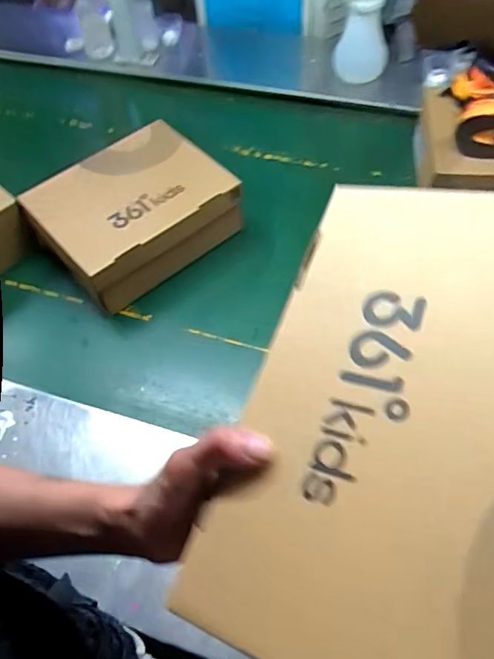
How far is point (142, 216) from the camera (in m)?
0.826
